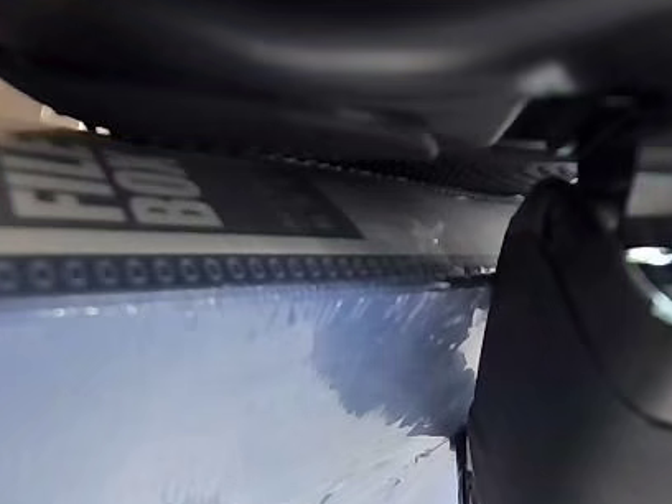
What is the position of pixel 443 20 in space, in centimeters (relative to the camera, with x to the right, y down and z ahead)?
(1.0, -2.0, 4.4)

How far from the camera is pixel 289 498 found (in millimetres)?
69

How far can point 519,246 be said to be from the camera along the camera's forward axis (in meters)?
0.06

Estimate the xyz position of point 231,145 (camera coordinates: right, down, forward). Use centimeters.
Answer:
(-1.4, -1.4, 6.8)

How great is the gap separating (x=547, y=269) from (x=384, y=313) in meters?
0.02

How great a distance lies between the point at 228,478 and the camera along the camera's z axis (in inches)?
2.42

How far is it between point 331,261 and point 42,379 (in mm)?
32

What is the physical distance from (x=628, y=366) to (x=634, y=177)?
0.062ft

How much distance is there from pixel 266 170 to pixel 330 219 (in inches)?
0.47

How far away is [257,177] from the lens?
71 millimetres

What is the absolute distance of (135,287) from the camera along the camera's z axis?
4.8 cm

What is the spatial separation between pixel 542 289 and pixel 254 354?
0.03 meters

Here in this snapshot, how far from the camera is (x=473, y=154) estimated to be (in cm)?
6.6

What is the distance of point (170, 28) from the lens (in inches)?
1.95

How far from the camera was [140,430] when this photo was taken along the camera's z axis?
5.3 cm

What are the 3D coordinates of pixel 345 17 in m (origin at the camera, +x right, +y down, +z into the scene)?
(0.001, -0.021, 0.046)

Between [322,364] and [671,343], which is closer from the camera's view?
[671,343]

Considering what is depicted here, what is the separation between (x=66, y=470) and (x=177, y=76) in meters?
0.04

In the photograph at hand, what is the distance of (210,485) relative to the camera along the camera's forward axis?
60 mm
